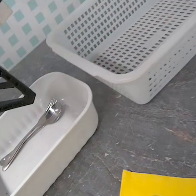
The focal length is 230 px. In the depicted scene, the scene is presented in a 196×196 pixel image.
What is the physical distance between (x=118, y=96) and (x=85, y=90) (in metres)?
0.075

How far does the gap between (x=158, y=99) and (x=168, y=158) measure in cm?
10.2

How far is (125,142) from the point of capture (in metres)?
0.374

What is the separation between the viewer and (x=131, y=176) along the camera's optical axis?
33.4 centimetres

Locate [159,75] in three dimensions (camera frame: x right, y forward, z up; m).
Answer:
(0.089, 0.364, 0.034)

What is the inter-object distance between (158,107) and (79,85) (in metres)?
0.134

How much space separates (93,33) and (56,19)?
0.337m

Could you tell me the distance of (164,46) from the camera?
1.044 ft

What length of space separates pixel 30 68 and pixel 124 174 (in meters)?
0.418

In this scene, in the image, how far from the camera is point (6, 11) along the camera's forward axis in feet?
0.911

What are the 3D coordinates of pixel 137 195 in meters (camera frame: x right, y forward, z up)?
(0.047, 0.316, -0.118)

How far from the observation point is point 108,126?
0.406 meters

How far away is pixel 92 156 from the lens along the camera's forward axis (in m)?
0.378

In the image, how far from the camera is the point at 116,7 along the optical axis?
0.538m

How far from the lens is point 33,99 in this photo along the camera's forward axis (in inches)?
11.85

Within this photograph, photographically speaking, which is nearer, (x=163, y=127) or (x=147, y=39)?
(x=163, y=127)

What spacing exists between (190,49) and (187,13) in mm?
150

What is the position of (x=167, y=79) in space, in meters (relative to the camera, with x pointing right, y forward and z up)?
(0.108, 0.394, 0.030)

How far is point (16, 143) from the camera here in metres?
0.454
